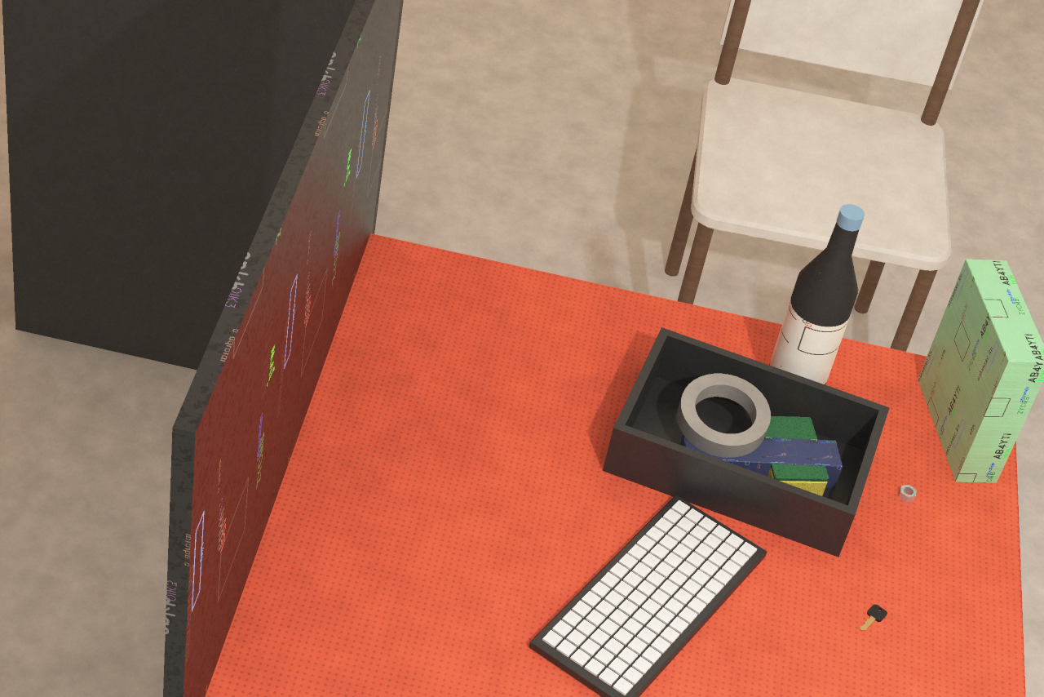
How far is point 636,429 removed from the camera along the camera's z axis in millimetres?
2307

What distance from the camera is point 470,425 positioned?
2377 millimetres

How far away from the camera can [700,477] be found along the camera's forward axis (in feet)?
7.56

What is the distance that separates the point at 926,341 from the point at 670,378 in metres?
1.42

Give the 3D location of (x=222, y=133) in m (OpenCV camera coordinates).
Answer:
(-0.473, -0.339, 3.060)

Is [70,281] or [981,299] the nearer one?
[981,299]

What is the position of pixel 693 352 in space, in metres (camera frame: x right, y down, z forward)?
(0.216, 0.005, 2.440)

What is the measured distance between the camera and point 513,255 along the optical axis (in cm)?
377.6

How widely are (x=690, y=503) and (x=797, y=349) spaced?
25.2 centimetres

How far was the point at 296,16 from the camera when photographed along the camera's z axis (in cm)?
289.2

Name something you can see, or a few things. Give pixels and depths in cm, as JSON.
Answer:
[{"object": "key", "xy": [873, 616], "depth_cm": 224.3}, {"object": "bottle", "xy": [820, 304], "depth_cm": 235.7}]

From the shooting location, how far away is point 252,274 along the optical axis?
178.9 cm

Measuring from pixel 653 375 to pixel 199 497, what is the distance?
0.85 metres

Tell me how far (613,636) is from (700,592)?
127mm

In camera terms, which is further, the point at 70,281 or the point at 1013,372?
the point at 70,281

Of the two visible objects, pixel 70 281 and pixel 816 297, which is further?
pixel 70 281

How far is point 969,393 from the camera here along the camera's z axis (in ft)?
7.86

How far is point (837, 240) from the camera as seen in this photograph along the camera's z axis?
91.33 inches
